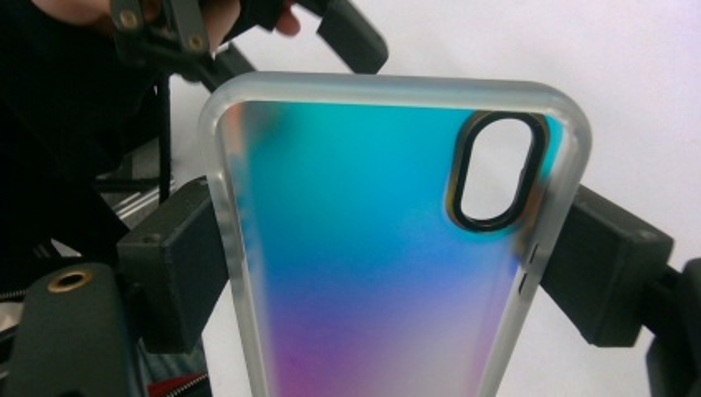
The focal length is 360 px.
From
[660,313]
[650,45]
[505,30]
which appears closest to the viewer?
[660,313]

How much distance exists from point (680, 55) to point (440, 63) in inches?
6.95

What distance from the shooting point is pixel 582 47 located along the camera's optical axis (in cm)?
29.7

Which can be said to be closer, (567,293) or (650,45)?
(567,293)

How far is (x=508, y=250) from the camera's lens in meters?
0.078

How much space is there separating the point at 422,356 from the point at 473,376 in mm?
17

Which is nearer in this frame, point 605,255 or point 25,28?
point 605,255

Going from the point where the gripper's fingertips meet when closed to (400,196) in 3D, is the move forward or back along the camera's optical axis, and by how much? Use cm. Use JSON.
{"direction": "back", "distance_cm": 3.7}

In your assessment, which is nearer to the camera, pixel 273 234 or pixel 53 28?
pixel 273 234

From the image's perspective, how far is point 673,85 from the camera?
0.844 ft

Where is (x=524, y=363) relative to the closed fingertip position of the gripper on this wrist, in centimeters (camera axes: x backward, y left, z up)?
(-9.0, -9.0, -8.7)

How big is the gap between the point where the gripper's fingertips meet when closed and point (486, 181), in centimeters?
17.8

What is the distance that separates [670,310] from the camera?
5.9 centimetres

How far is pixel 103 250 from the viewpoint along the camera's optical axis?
1.498ft

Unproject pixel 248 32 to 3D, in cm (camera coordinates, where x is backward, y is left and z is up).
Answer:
(-44.4, 12.5, 20.6)

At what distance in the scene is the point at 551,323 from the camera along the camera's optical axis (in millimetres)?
208

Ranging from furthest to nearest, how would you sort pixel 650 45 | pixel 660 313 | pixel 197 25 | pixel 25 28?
pixel 650 45
pixel 25 28
pixel 197 25
pixel 660 313

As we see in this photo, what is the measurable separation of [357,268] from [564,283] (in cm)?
4.5

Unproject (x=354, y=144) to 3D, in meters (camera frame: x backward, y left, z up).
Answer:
(-0.072, -0.001, 0.011)

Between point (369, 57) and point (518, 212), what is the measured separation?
13.2cm

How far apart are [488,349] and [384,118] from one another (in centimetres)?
6.4

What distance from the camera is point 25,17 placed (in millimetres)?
204

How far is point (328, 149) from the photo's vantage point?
0.072 metres

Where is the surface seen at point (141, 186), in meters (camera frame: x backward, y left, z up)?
(-1.252, 0.730, 0.042)

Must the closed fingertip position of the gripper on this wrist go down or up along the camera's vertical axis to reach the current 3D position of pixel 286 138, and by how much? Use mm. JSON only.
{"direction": "up", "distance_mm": 18}

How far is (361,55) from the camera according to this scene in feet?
0.604

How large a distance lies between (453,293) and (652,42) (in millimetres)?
324
